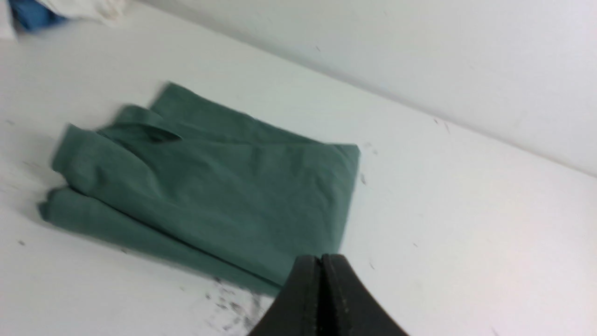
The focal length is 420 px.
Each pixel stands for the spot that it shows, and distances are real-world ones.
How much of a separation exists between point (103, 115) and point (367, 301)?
2.020 ft

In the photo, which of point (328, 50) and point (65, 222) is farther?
point (328, 50)

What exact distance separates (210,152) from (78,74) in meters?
0.249

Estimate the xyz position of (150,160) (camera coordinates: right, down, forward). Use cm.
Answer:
(-21.2, -2.0, 57.5)

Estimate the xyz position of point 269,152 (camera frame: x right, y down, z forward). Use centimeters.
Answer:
(-5.5, -3.4, 62.0)

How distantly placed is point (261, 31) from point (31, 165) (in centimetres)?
42.8

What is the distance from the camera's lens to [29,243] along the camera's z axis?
0.475 meters

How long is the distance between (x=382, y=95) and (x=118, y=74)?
45.6 centimetres

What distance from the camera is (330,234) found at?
0.566 m

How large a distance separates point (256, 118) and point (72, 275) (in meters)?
0.340

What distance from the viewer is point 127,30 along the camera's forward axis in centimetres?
73.7

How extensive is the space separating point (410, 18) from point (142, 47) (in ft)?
1.458

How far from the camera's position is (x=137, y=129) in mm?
602

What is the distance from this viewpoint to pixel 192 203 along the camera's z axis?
0.549 metres

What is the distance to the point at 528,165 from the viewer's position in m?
0.790

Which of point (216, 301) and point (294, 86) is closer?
point (216, 301)

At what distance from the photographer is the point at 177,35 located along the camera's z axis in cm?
76.1

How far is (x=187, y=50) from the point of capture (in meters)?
0.742

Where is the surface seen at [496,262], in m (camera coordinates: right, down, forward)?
(0.280, 0.128, 0.628)

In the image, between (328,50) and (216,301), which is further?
(328,50)

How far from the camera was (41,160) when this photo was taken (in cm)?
54.3
